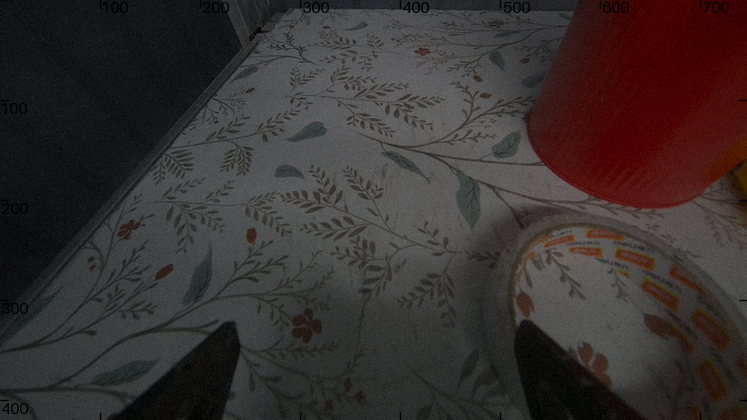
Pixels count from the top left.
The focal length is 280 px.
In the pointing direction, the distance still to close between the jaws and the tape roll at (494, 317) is 1.7 cm.
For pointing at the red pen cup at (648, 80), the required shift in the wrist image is up.
